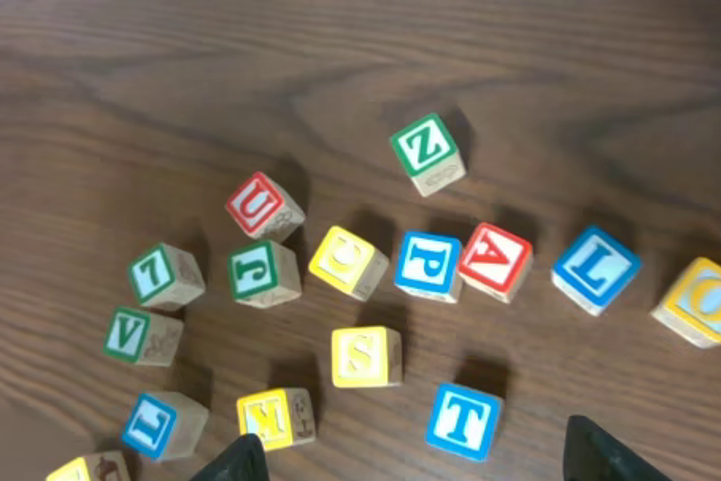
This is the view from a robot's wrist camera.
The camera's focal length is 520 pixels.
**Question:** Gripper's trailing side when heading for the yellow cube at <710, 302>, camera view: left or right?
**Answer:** left

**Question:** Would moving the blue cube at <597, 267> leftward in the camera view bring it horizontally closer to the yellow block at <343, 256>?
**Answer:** yes

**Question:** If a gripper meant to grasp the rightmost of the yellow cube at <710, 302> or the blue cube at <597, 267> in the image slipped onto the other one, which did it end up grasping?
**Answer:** the blue cube

